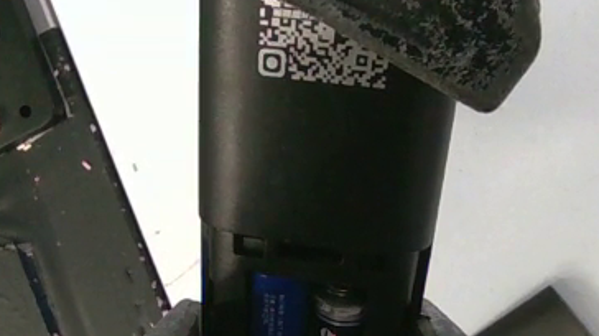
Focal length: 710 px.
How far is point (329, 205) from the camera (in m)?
0.111
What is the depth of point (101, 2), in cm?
32.8
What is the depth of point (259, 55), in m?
0.103
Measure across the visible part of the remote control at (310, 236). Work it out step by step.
Actual size ≈ 3.9 cm
Edge pixels: (201, 236), (433, 236)
Size in pixels = 433 - 201 = 232 px
